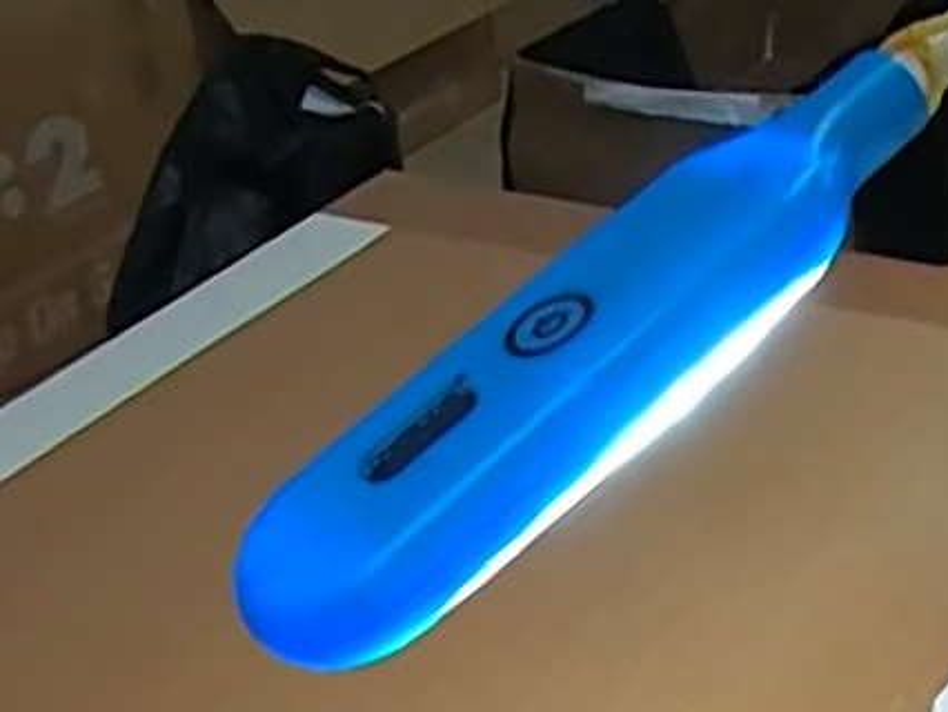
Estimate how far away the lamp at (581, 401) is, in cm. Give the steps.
Endpoints: (254, 641), (917, 87)
Physical size ≈ 9.8 cm
Size in pixels = √((917 − 254)² + (641 − 87)²) = 864 px
Focal length ≈ 1330 px
Depth = focal length × physical size ÷ size in pixels = 1330 × 9.8 ÷ 864 = 15.1 cm
